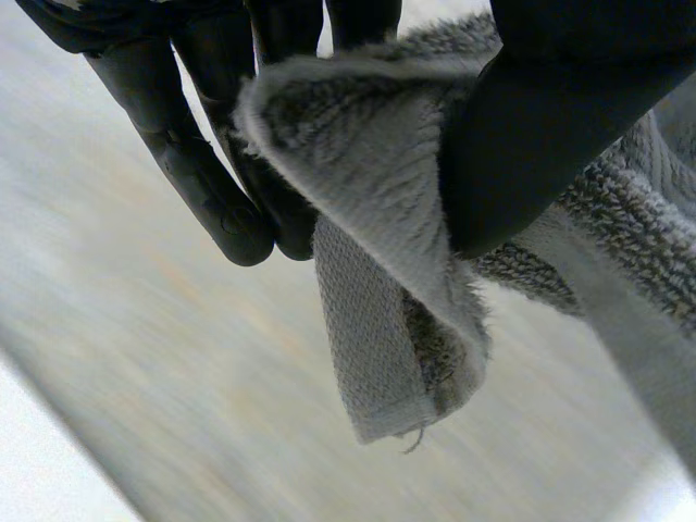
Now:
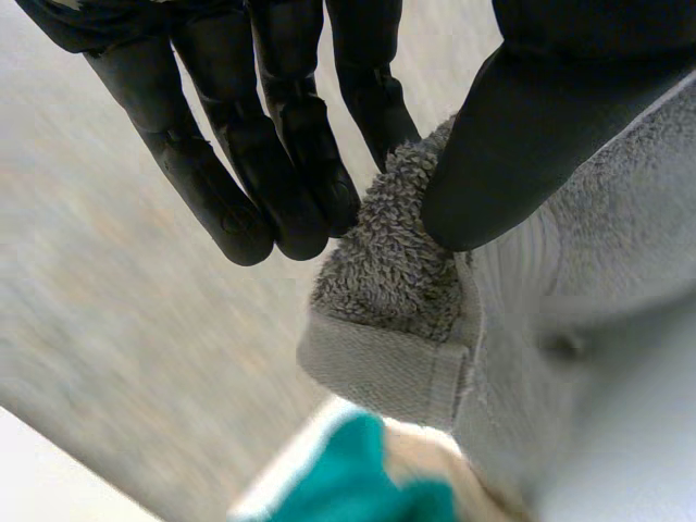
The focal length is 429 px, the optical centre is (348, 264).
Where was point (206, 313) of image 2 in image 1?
[416, 477]
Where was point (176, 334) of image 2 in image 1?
[380, 503]
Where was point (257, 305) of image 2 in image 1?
[480, 467]
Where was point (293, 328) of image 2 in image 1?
[530, 503]
